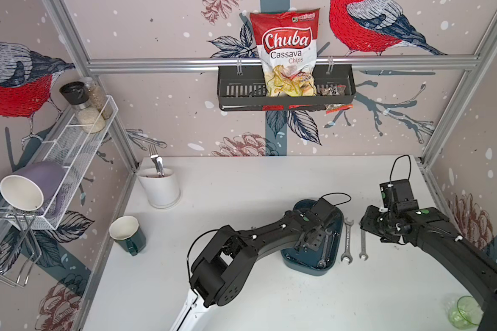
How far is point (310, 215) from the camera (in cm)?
79.8
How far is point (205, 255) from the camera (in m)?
0.593
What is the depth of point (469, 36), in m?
0.909
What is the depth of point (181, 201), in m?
1.109
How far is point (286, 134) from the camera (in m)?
1.209
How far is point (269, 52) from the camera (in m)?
0.832
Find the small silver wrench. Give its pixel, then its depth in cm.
(363, 254), 97.2 cm
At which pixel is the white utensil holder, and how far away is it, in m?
(162, 192), 1.029 m
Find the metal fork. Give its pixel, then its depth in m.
(157, 159), 1.077 m
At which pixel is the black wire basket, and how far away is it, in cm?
(240, 87), 96.1 cm
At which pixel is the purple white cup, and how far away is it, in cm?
(28, 189), 62.0 cm
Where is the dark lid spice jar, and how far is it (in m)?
(76, 93), 0.793 m
